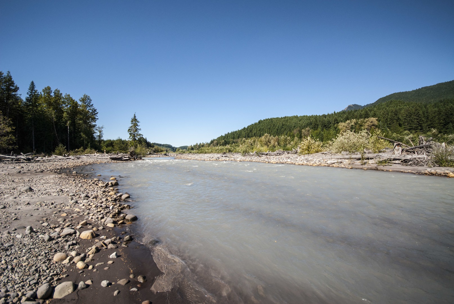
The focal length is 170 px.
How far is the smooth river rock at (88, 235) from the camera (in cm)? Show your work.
Edge pixels: (79, 236), (95, 233)
Actual size ≈ 36.1 cm
Apparent size = sqrt((95 - 79)^2 + (236 - 233)^2) = 16 px
Distance from the camera = focal length * actual size / apparent size = 170 * 36.1 / 16 = 383.6 cm
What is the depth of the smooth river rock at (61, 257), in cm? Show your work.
Edge pixels: (53, 258), (67, 255)
Actual size ≈ 24.9 cm
Apparent size = sqrt((67 - 53)^2 + (258 - 255)^2) = 14 px
Distance from the camera = focal length * actual size / apparent size = 170 * 24.9 / 14 = 302.4 cm
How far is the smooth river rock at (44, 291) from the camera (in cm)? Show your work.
Edge pixels: (44, 283), (44, 299)
Actual size ≈ 19.5 cm
Apparent size = 299 - 283 = 16 px
Distance from the camera = focal length * actual size / apparent size = 170 * 19.5 / 16 = 207.2 cm
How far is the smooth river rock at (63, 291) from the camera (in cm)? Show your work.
Edge pixels: (53, 296), (74, 284)
Actual size ≈ 31.8 cm
Apparent size = sqrt((74 - 53)^2 + (296 - 284)^2) = 24 px
Distance from the camera = focal length * actual size / apparent size = 170 * 31.8 / 24 = 225.2 cm
